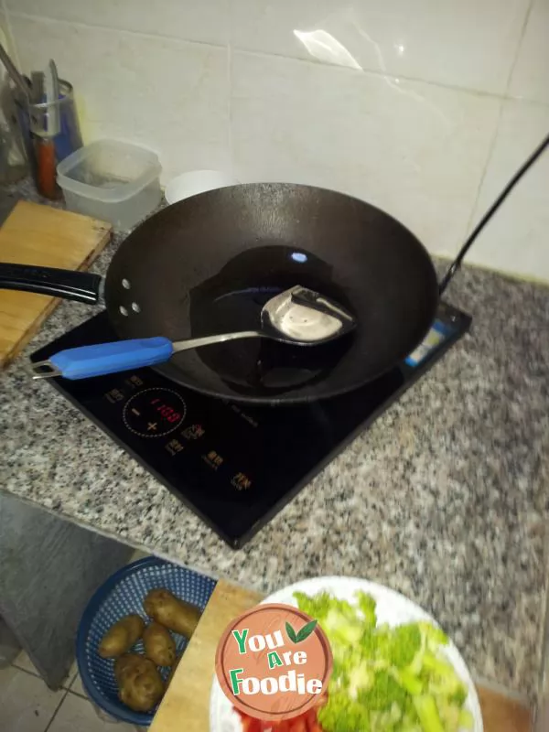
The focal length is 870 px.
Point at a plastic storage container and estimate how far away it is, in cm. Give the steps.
Location: (112, 182)
Endpoints: (58, 174), (159, 189)
Size in pixels = √((159 - 58)² + (189 - 174)²) = 102 px
True size ≈ 13.9 cm
Distance from the camera = focal length × true size / size in pixels = 870 × 13.9 / 102 = 118.6 cm
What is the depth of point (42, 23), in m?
1.12
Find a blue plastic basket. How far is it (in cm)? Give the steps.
Location: (125, 604)
Endpoints: (89, 695), (166, 562)
Size in pixels = √((166 - 89)² + (695 - 562)²) = 154 px
True size ≈ 23.0 cm
Distance from the camera = focal length × true size / size in pixels = 870 × 23.0 / 154 = 129.9 cm
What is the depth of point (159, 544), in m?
0.86
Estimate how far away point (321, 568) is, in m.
0.85
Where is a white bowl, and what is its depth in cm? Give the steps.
Location: (197, 184)
Endpoints: (164, 192), (235, 178)
Size in pixels = √((235 - 164)² + (192 - 178)²) = 72 px
True size ≈ 9.7 cm
Distance from the camera = focal length × true size / size in pixels = 870 × 9.7 / 72 = 117.2 cm
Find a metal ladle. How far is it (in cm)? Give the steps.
Location: (275, 324)
Endpoints: (34, 371), (349, 313)
Size in pixels = √((349 - 34)² + (371 - 313)²) = 320 px
True size ≈ 35.7 cm
Distance from the camera = focal length × true size / size in pixels = 870 × 35.7 / 320 = 97.1 cm
